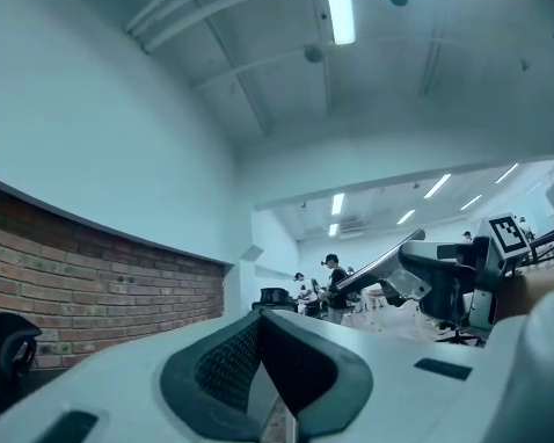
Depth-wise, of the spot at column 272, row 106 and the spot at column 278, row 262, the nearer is the spot at column 272, row 106.
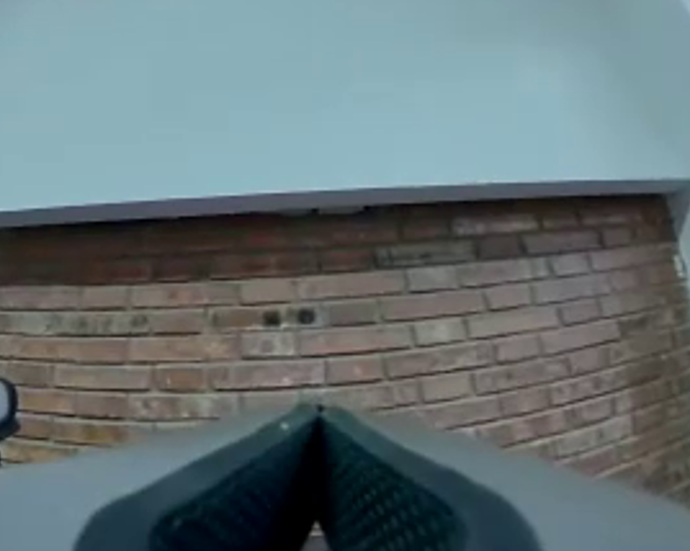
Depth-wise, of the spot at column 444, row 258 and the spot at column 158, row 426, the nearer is the spot at column 158, row 426.
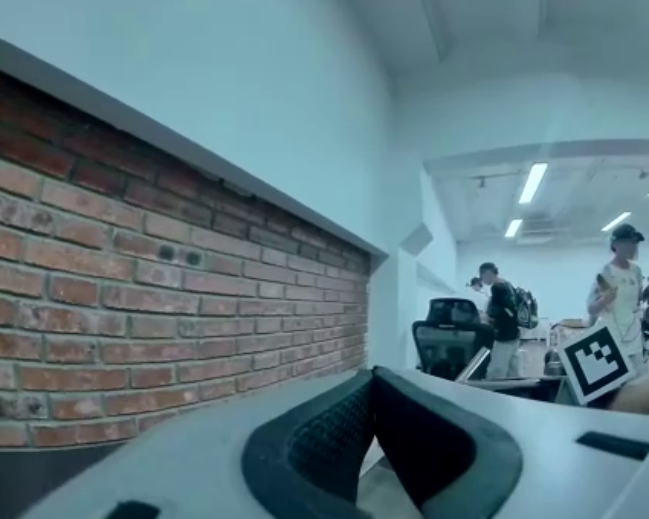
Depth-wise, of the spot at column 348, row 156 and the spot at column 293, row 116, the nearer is the spot at column 293, row 116.
